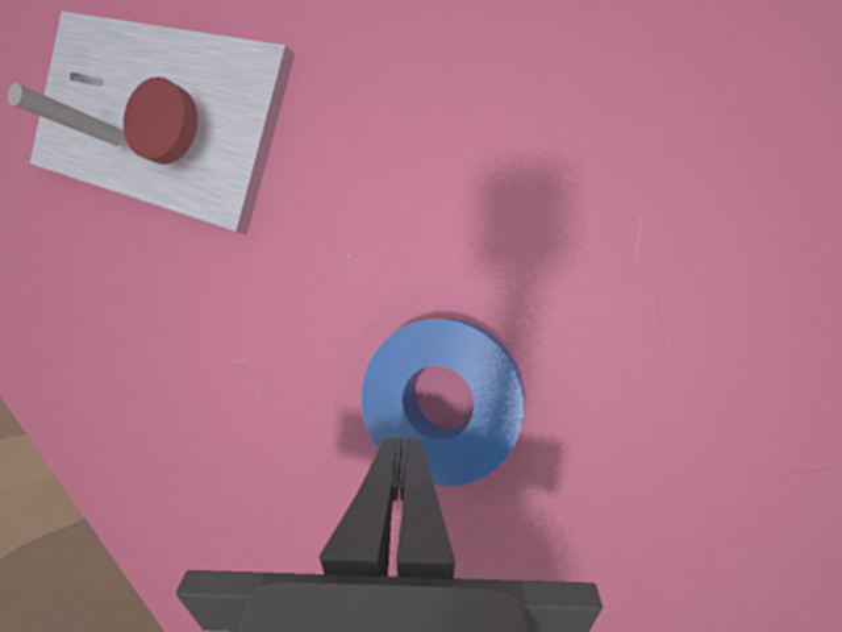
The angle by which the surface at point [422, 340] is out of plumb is 90 degrees.
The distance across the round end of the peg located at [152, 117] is 45 millimetres.
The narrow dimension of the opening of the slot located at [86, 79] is 6 millimetres.
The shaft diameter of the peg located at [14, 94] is 11 millimetres.
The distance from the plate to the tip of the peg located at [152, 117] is 9 millimetres.
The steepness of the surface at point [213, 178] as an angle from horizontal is 0 degrees.
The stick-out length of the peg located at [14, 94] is 49 millimetres.
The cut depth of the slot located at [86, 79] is 6 millimetres.
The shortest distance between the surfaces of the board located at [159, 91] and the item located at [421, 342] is 107 millimetres.
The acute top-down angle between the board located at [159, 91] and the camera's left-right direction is 18 degrees.
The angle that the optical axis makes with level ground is 73 degrees.
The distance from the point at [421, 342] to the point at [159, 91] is 204 millimetres.
